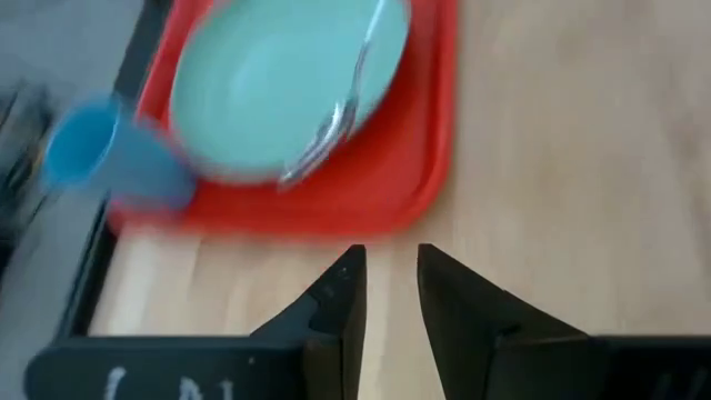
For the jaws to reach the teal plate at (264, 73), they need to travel 108 millimeters left, 55 millimeters up and 299 millimeters forward.
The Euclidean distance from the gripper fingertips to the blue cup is 252 millimeters.
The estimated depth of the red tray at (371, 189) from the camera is 287 millimeters.
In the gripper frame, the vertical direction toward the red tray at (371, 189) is down.
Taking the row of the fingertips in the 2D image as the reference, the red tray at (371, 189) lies above it.
